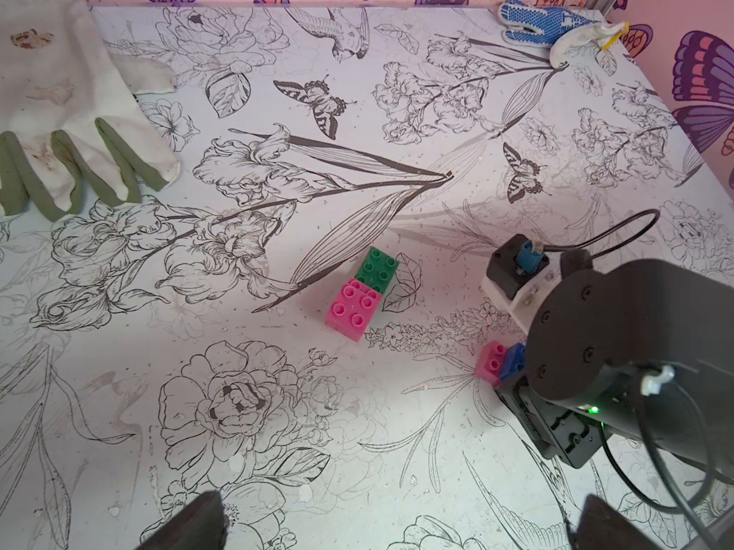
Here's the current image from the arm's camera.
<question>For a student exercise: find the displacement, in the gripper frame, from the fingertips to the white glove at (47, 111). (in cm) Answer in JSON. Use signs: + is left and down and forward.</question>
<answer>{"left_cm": 31.9, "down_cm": -9.4, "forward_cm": 30.1}</answer>
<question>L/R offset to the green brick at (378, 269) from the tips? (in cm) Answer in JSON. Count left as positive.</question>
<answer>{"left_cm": 2.2}</answer>
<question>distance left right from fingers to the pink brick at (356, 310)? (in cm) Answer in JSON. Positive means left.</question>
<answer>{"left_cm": 3.6}</answer>
